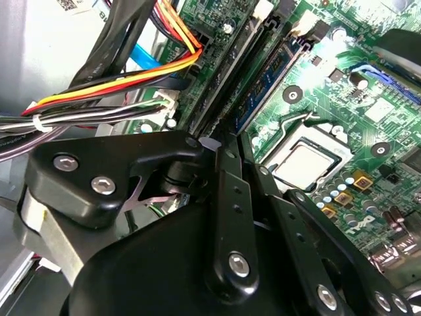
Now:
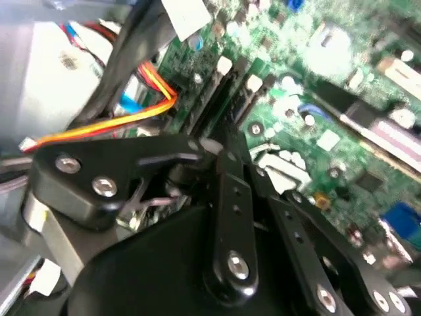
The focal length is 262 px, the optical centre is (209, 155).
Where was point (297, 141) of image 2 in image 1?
[341, 110]
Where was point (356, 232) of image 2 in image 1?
[397, 217]
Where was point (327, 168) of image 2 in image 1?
[373, 142]
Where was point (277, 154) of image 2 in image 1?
[315, 124]
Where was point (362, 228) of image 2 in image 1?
[404, 212]
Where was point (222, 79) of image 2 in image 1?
[259, 27]
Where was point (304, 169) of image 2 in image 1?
[345, 143]
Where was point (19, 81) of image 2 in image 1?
[19, 34]
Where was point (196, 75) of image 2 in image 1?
[224, 23]
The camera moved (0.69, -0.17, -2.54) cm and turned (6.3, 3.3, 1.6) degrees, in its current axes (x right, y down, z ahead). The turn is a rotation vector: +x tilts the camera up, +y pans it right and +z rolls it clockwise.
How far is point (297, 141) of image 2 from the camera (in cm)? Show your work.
Match in image 1: (341, 110)
Lens distortion: small
Without the rotation = (341, 110) rotated by (-6.3, -3.3, -1.6) degrees = (320, 137)
Shift in x = 320 - 297 = 23 px
Pixels from centre = 320 - 209 = 111 px
Depth = (focal length · move right - pixels from centre · move ahead) / shift = (262 · 0.69 - 111 · (-2.54)) / 23 = (180.78 - (-281.94)) / 23 = 462.72 / 23 = 20.1 cm
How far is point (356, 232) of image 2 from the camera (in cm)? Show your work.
Match in image 1: (397, 217)
Lens distortion: small
Without the rotation = (397, 217) rotated by (-6.3, -3.3, -1.6) degrees = (382, 240)
Shift in x = 382 - 356 = 26 px
Pixels from centre = 382 - 209 = 173 px
Depth = (focal length · move right - pixels from centre · move ahead) / shift = (262 · 0.69 - 173 · (-2.54)) / 26 = (180.78 - (-439.42)) / 26 = 620.2 / 26 = 23.9 cm
